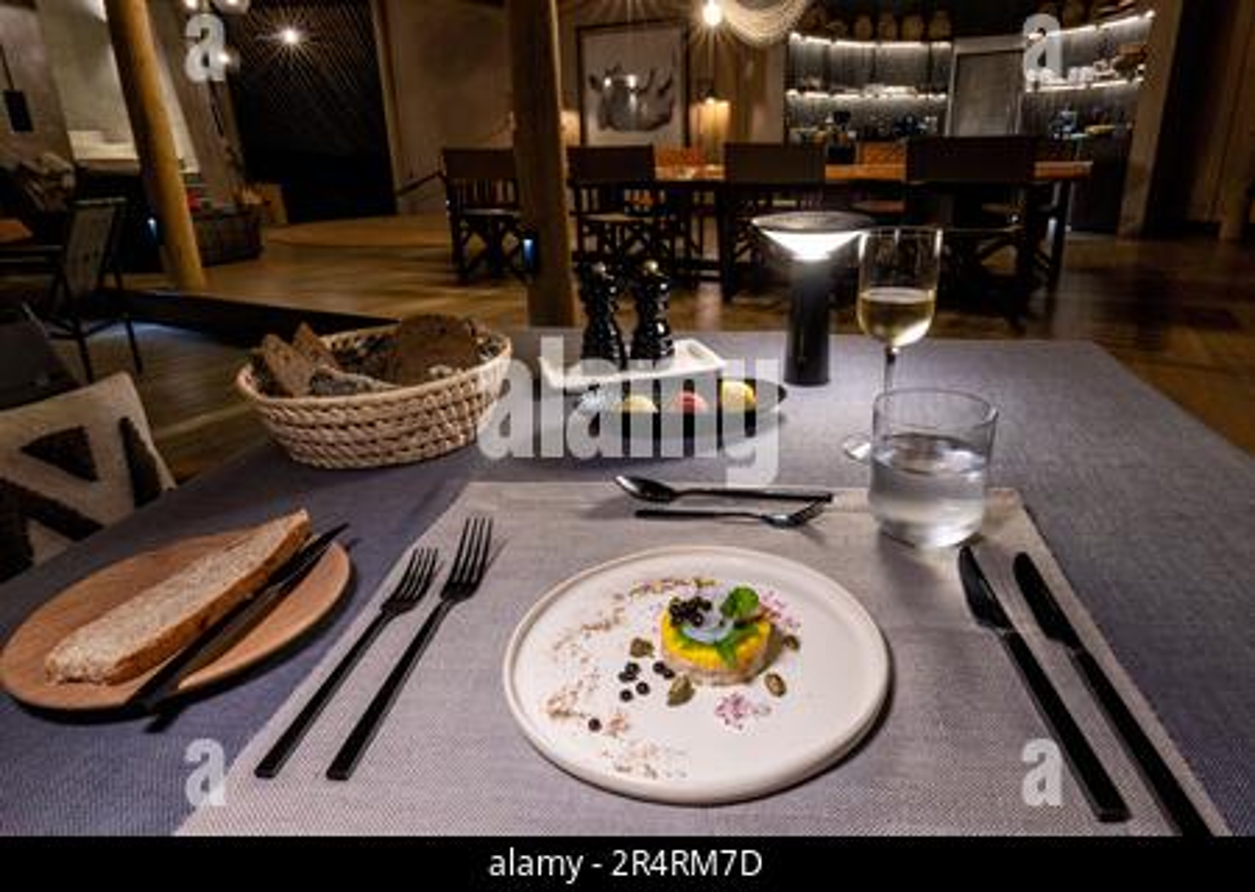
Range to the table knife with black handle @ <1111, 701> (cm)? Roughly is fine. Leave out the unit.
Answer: 48
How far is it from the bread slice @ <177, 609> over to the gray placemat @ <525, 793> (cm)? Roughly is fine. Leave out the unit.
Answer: 25
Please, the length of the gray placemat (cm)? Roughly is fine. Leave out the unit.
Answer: 44
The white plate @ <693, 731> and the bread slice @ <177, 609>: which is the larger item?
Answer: white plate
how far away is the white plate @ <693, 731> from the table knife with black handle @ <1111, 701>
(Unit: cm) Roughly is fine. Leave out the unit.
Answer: 22
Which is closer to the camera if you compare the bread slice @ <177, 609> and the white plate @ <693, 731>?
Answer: white plate
